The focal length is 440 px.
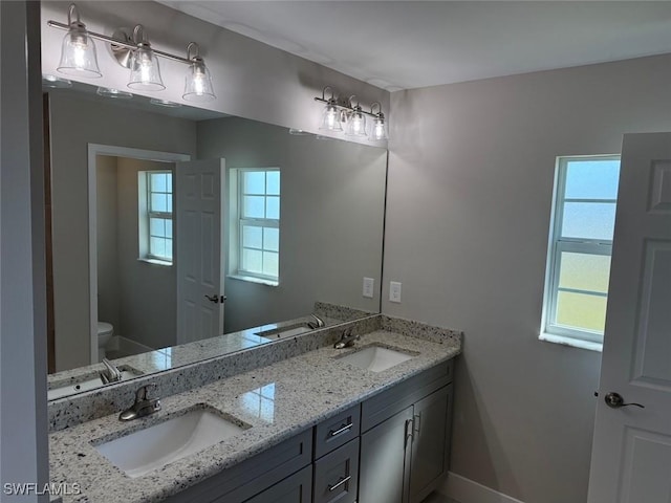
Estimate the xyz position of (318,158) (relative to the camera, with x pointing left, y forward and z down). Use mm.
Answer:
(98, 2504, -526)

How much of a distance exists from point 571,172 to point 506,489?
1802 millimetres

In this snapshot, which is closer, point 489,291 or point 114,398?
point 114,398

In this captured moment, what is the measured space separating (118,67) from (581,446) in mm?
2722

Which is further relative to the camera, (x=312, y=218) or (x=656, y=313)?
(x=312, y=218)

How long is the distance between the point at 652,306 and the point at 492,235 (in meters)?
0.84

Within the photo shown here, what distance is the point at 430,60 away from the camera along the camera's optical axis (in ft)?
7.21

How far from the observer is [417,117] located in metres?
2.73

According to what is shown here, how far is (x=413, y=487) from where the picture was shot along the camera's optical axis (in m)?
2.38

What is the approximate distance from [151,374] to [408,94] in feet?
7.00

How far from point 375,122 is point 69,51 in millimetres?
1660

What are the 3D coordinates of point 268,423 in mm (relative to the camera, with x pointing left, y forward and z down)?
(236, 1563, 610)

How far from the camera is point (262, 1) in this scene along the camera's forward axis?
1637 mm

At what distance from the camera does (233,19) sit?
1814 millimetres

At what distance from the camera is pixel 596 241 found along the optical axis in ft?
7.35

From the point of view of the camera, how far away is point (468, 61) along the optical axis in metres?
2.20

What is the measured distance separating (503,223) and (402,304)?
0.82m

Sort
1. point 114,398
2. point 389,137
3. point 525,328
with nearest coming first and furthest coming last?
point 114,398 → point 525,328 → point 389,137

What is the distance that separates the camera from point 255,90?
208 cm

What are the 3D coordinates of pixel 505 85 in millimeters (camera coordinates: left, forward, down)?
(-930, 2412, -907)

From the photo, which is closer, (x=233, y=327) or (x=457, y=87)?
(x=233, y=327)

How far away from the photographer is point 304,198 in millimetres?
2465

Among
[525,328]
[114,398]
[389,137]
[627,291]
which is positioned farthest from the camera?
[389,137]
